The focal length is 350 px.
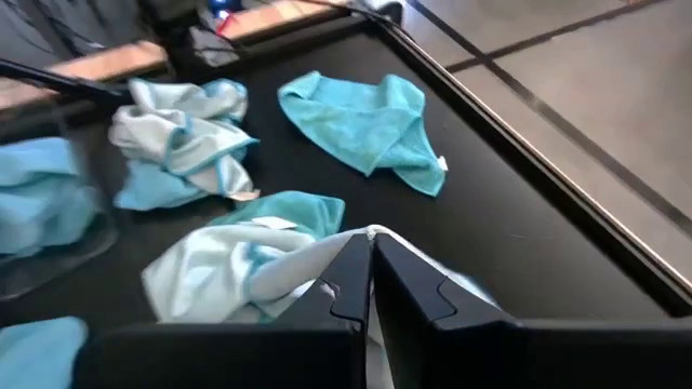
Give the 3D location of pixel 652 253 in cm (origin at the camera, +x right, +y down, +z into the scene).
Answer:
(35.7, 7.1, 40.3)

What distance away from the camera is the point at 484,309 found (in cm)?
6.3

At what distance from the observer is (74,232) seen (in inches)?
17.07

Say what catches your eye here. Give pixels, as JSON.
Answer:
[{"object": "pale towel", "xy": [323, 251]}]

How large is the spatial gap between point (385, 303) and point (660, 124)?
2222 millimetres

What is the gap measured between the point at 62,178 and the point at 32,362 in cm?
21.9

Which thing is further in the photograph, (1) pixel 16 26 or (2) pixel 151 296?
(1) pixel 16 26

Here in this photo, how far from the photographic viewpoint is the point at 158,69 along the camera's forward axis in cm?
63.2

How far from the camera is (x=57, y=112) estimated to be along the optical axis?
557mm

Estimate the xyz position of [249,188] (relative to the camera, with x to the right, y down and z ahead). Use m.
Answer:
(-0.125, -0.005, 0.466)

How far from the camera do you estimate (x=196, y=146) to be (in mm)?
459

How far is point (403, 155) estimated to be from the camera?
0.486 metres

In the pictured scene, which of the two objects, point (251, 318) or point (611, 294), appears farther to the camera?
point (611, 294)

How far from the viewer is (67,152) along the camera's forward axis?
456 mm

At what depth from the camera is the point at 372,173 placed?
0.498 metres

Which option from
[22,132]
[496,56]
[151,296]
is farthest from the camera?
[496,56]

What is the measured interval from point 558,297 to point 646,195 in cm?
148.1

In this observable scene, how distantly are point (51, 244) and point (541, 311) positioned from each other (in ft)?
1.912
